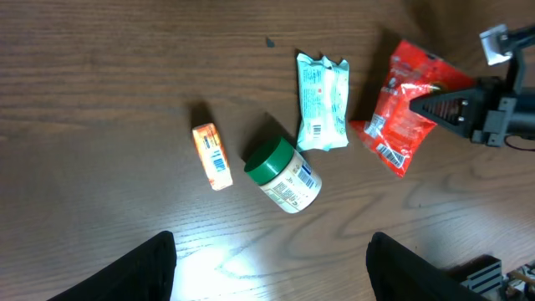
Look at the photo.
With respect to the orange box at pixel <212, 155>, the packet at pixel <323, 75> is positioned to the right in the frame.
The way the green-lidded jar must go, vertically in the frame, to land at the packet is up.
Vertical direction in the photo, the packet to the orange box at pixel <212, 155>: down.
